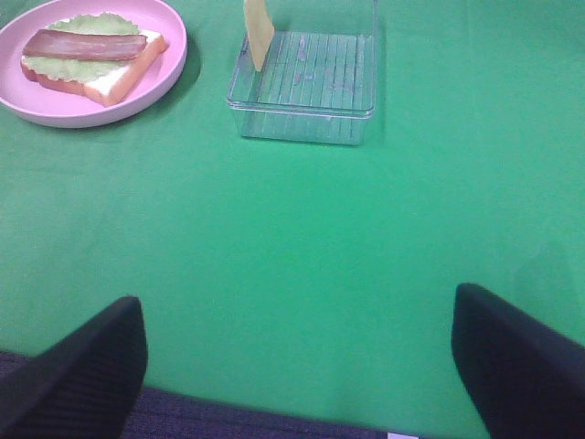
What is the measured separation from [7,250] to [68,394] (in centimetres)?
35.6

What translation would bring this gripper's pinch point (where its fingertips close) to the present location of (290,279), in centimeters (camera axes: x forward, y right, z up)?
(24.0, -0.2, -2.9)

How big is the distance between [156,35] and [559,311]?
46.5 centimetres

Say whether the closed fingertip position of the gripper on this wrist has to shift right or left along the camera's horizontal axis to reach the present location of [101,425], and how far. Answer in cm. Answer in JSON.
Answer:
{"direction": "left", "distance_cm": 3.9}

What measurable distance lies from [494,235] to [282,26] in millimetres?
340

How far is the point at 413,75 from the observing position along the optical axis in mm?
495

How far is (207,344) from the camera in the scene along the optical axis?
334 mm

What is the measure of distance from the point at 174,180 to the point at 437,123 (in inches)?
10.25

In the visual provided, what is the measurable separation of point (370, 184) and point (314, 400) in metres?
0.190

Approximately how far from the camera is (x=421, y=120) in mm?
456

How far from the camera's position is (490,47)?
0.520m

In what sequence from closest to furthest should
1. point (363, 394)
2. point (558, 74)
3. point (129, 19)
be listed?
point (363, 394) → point (558, 74) → point (129, 19)

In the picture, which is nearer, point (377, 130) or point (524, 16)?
point (377, 130)

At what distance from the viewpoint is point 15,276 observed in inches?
14.43

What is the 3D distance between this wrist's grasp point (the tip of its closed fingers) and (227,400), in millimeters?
222

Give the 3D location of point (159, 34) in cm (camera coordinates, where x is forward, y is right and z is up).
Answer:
(50.6, -14.6, 18.5)

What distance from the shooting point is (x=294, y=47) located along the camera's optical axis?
1.722 ft

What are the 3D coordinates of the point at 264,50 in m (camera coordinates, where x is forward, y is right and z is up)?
(0.509, -0.031, 0.169)

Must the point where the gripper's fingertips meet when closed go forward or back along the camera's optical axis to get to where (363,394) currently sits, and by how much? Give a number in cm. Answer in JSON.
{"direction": "forward", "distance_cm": 19.2}

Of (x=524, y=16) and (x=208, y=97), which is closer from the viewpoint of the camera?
(x=208, y=97)

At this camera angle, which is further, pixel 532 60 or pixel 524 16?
pixel 524 16

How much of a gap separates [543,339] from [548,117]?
435mm

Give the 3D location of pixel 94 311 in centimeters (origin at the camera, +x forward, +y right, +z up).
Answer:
(34.9, -15.0, -8.2)

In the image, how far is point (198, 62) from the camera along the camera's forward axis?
1.683ft

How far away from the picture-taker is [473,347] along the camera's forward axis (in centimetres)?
10.9

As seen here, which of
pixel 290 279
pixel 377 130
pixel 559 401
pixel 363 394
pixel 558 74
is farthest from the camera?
pixel 558 74

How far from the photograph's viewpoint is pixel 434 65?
50.4cm
